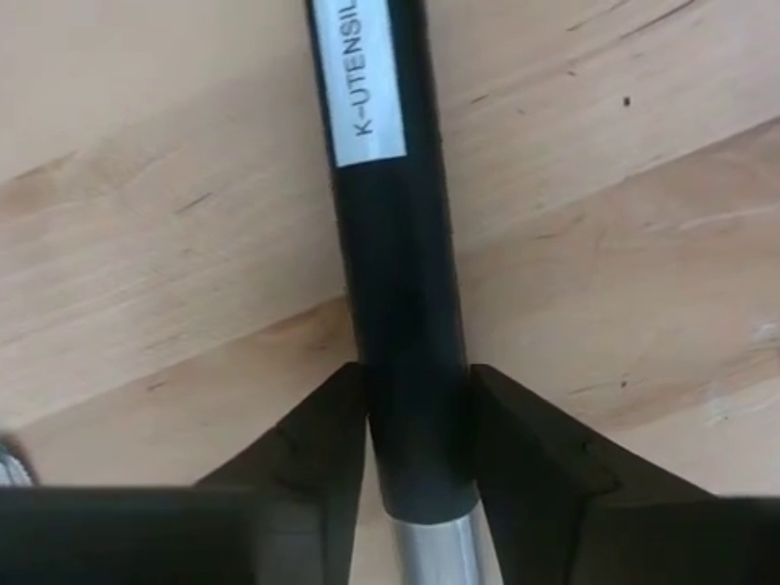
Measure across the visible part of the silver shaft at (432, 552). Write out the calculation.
Real size ≈ 1.6 cm
Opposite edges: (401, 555), (477, 548)
Size in the image = √((477 − 401)² + (555 − 548)²) = 76 px
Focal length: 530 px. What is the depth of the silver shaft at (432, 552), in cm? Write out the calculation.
Depth = focal length × real size / size in the image = 530 × 1.6 / 76 = 11.2 cm
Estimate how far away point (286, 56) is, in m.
0.097
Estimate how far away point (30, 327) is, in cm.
10.7
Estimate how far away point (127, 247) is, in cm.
10.4
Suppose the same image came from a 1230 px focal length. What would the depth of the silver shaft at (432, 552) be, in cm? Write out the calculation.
Depth = focal length × real size / size in the image = 1230 × 1.6 / 76 = 25.9 cm
